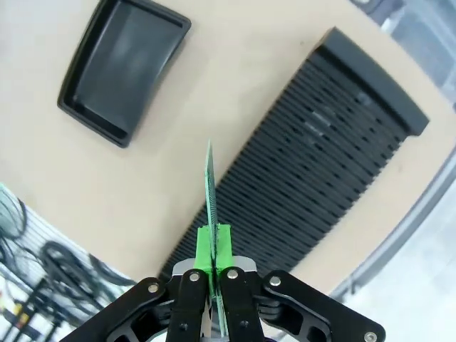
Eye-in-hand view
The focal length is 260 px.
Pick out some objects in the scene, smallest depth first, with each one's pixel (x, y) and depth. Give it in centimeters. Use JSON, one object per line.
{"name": "black slotted rack", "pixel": [340, 119], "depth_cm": 30.4}
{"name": "black plastic tray", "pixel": [125, 46], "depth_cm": 30.5}

